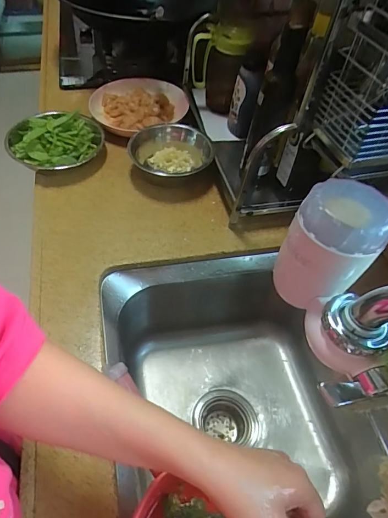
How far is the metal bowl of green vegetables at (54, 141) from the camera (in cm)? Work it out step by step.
Edge pixels: (4, 141), (104, 141)
Actual span ≈ 19.4 cm
Span in pixels = 104 − 4 = 100 px
Focal length ≈ 380 px
Depth = focal length × actual span / span in pixels = 380 × 19.4 / 100 = 73.7 cm
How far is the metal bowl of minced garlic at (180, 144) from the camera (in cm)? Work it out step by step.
Edge pixels: (127, 151), (214, 151)
Actual span ≈ 16.1 cm
Span in pixels = 214 − 127 = 87 px
Depth = focal length × actual span / span in pixels = 380 × 16.1 / 87 = 70.3 cm
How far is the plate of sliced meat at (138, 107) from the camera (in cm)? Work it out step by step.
Edge pixels: (94, 118), (183, 90)
Actual span ≈ 20.3 cm
Span in pixels = √((183 − 94)² + (118 − 90)²) = 93 px
Depth = focal length × actual span / span in pixels = 380 × 20.3 / 93 = 82.9 cm
